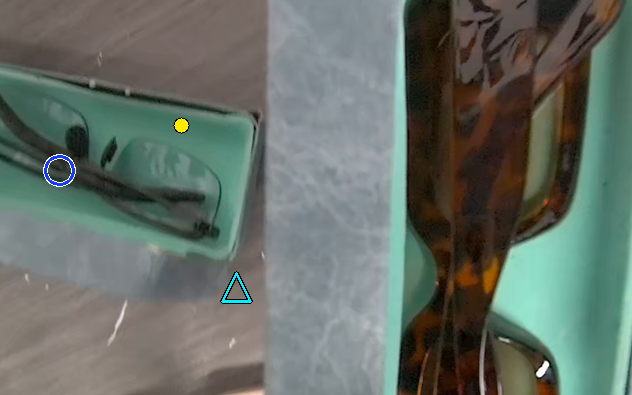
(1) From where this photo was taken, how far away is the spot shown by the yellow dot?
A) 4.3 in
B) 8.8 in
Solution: B)
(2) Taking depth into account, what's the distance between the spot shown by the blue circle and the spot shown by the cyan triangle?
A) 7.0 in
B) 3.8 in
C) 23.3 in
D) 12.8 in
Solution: B)
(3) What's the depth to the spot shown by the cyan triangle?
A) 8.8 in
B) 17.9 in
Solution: A)
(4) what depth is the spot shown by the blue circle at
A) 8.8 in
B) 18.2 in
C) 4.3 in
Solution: A)
